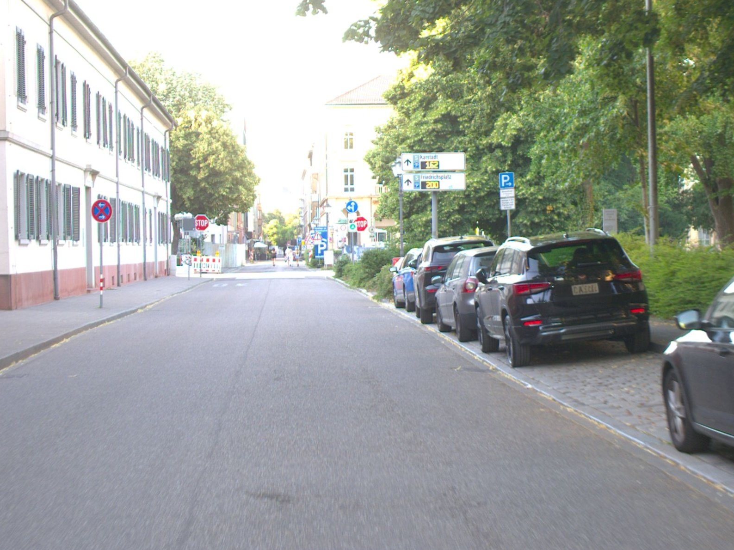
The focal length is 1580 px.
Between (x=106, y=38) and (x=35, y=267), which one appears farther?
(x=106, y=38)

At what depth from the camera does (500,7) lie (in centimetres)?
1946

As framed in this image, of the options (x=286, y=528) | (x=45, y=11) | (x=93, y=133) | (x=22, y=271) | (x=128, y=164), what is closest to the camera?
(x=286, y=528)

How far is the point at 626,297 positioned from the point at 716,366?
29.7 feet

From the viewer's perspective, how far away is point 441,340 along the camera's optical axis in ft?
84.1

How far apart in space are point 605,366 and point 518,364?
1.54 metres

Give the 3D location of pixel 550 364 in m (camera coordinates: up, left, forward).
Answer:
(-1.12, -2.32, 20.08)

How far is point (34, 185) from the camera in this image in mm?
37627

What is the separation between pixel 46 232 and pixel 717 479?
30886mm

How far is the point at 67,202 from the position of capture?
43.1 m

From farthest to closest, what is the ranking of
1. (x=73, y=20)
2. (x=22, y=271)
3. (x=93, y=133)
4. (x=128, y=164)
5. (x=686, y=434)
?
1. (x=128, y=164)
2. (x=93, y=133)
3. (x=73, y=20)
4. (x=22, y=271)
5. (x=686, y=434)

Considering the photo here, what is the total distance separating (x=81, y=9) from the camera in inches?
1707

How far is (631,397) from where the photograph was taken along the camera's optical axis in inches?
617

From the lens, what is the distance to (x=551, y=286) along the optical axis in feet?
64.4

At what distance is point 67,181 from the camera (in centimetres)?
4317

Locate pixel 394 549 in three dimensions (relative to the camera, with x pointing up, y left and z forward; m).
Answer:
(-1.39, -0.14, 8.05)

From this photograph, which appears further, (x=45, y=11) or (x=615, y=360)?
(x=45, y=11)

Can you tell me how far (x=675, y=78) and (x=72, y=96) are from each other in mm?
20910

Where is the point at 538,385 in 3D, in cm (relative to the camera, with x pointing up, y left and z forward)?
(-124, -193, 1793)

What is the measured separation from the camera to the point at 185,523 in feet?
28.9

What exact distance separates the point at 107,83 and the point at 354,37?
3654cm

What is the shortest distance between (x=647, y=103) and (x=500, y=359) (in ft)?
33.2
